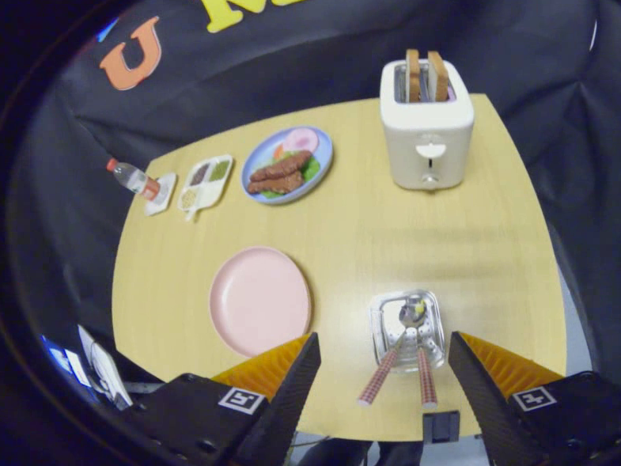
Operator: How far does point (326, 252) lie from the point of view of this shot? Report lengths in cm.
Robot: 42.3
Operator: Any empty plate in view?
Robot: Yes
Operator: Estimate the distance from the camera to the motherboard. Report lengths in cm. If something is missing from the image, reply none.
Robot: none
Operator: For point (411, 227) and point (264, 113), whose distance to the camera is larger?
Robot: point (264, 113)
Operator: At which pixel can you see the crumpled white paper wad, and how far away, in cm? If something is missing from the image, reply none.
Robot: none
